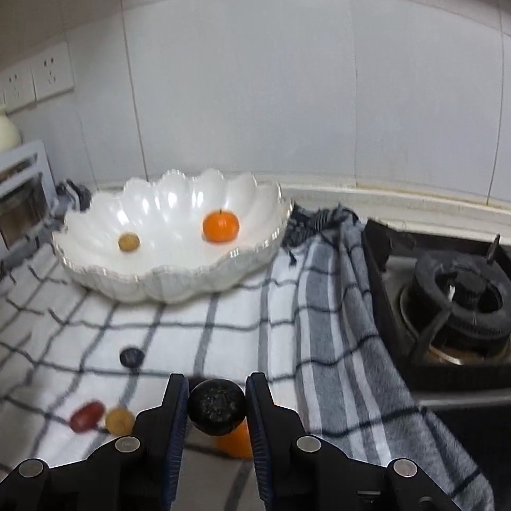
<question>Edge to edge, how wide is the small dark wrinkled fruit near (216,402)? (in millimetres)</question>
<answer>The small dark wrinkled fruit near (216,402) is roughly 21 mm across.</answer>
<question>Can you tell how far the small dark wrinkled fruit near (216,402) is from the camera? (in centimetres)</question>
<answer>The small dark wrinkled fruit near (216,402) has a depth from the camera of 10.8 cm.</answer>
